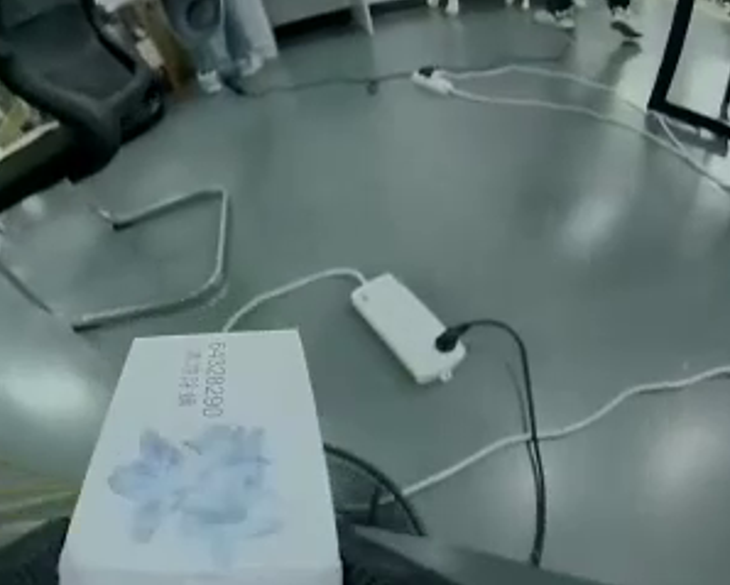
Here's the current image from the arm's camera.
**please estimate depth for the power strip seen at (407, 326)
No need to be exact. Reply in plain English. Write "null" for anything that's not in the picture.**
Its depth is about 67 cm.

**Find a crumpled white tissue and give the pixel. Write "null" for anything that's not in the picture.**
null

